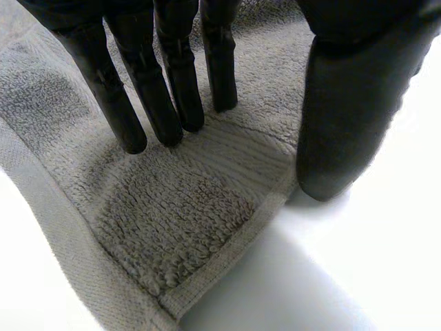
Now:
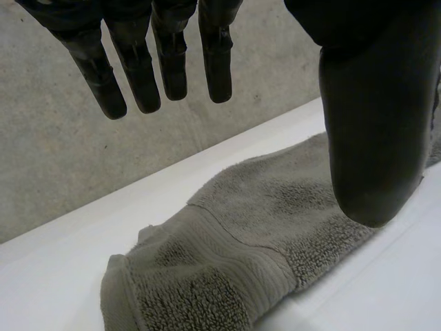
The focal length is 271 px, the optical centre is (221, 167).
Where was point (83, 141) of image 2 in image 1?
out of view
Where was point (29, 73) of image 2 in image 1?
out of view
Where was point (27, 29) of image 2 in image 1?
out of view
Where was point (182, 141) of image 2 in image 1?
out of view
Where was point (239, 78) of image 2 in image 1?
out of view
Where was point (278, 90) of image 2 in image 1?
out of view
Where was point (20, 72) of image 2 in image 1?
out of view
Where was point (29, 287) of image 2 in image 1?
out of view
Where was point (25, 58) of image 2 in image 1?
out of view
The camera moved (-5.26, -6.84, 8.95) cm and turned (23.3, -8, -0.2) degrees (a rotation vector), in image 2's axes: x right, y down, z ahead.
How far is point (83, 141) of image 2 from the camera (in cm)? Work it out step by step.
Match in image 1: out of view, so can't triangulate
Depth ≈ 57.7 cm
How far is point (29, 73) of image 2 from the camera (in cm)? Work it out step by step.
Match in image 1: out of view, so can't triangulate
Depth ≈ 52.0 cm
